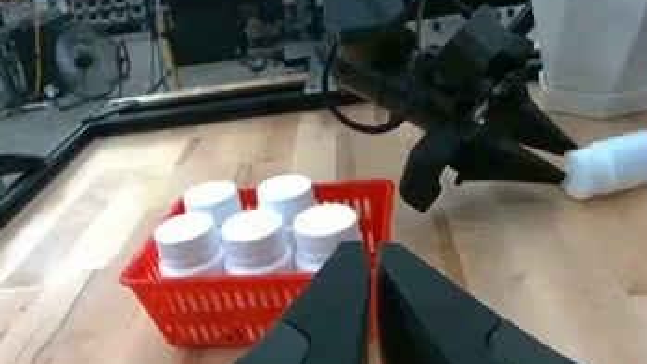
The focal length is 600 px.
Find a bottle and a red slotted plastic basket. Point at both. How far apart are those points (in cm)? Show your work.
Bottle: at (260, 253), depth ≈ 32.5 cm
Red slotted plastic basket: at (210, 312), depth ≈ 33.5 cm
Gap in the image plane ≈ 4.5 cm
Depth gap = 33.5 - 32.5 = 1.0 cm
Straight-line distance = √(gap in the image plane² + depth gap²) = √(4.5² + 1.0²) = 4.6 cm
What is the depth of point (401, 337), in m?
0.082
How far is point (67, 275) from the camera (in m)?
0.447
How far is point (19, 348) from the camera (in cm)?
37.2
